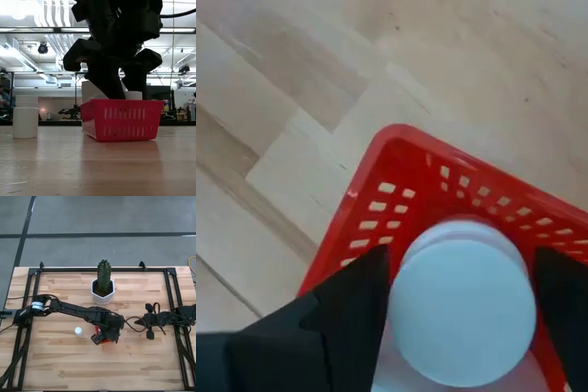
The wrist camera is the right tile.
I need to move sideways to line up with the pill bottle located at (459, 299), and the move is 0.3 centimetres to the left.
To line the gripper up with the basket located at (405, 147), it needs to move 1.8 centimetres to the left.
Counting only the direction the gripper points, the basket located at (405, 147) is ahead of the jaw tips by 0.7 centimetres.
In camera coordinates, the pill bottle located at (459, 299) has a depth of 8.2 centimetres.
